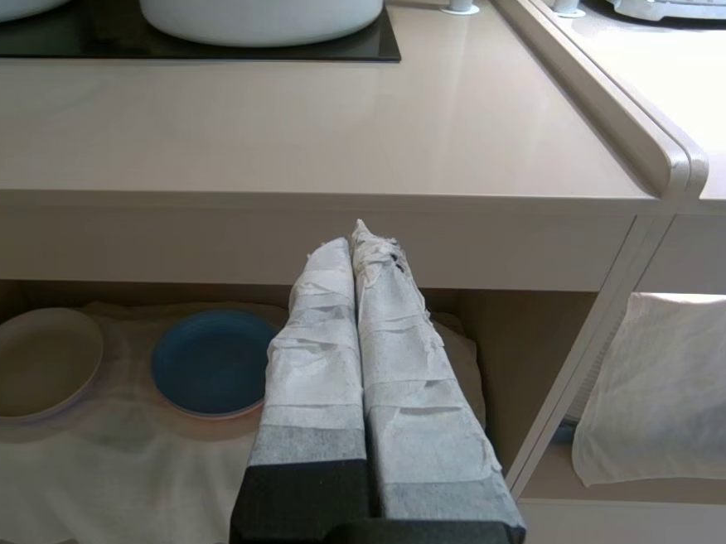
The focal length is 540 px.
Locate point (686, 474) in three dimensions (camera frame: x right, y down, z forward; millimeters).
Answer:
(443, 281, 775)

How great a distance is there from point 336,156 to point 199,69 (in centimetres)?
22.8

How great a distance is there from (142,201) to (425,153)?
0.22 meters

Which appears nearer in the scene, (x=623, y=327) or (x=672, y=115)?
(x=672, y=115)

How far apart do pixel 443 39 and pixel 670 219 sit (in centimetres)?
35.8

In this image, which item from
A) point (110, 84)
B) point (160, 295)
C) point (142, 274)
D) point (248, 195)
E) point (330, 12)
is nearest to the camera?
point (248, 195)

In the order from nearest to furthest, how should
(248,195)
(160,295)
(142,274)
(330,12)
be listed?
(248,195) < (142,274) < (330,12) < (160,295)

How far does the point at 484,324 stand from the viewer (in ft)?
2.55

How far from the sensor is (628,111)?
449mm

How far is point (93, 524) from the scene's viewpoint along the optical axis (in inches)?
25.28

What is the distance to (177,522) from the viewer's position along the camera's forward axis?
65.3 cm

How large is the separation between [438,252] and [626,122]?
186mm

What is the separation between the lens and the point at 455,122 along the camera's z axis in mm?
477

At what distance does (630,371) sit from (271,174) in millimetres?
535

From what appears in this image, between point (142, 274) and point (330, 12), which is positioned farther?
point (330, 12)

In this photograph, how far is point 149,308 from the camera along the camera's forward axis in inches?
32.89

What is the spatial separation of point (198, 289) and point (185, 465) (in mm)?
291

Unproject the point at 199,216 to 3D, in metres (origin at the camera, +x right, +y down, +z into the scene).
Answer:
(-0.123, -0.041, 0.387)

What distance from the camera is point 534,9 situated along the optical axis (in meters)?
0.67

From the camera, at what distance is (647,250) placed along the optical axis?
0.44m

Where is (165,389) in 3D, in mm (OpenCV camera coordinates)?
(-267, 159, 689)

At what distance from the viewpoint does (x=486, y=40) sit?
649 mm

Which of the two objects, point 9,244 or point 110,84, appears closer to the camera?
point 9,244
